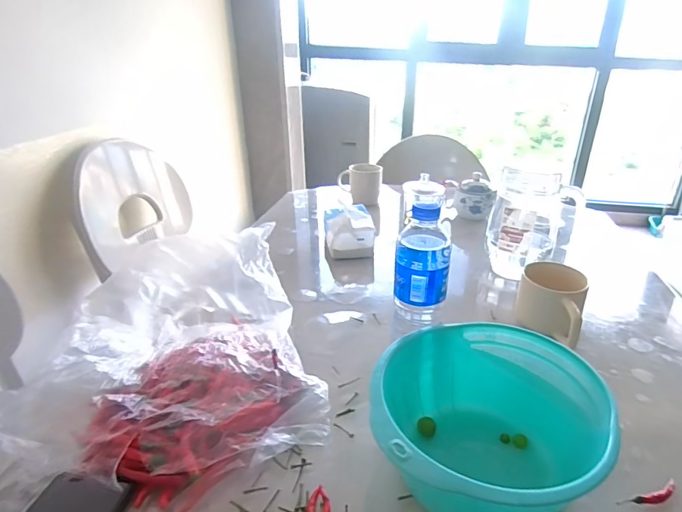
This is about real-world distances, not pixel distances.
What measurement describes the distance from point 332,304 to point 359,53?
2.23 meters

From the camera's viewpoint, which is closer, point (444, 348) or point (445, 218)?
point (444, 348)

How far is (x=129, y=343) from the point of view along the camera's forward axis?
1.705ft

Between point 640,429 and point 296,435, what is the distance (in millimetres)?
386

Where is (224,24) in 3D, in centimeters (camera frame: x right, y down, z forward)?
(-48.0, -96.8, 186.8)

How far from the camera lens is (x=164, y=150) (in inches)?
64.98

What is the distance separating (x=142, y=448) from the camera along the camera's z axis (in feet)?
1.36

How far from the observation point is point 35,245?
1.10 meters

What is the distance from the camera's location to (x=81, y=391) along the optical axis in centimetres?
44.3

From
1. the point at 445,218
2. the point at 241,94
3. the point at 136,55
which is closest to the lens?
the point at 445,218

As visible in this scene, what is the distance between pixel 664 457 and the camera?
1.401ft

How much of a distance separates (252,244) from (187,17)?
1.29 m

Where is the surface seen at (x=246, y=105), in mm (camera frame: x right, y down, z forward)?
(-434, -701, 2072)

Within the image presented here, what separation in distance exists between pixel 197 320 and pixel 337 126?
207.2cm

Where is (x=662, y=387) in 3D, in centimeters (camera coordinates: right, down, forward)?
(40.7, 16.6, 51.0)

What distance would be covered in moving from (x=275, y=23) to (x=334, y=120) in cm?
72.3

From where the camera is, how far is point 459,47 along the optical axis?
2541 mm

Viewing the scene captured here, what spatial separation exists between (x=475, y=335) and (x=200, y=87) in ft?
5.40

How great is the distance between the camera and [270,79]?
1973 mm

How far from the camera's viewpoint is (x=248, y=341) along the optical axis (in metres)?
0.54

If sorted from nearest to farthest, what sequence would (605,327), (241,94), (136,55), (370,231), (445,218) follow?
(605,327), (370,231), (445,218), (136,55), (241,94)

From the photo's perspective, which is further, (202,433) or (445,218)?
(445,218)

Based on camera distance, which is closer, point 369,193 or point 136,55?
point 369,193
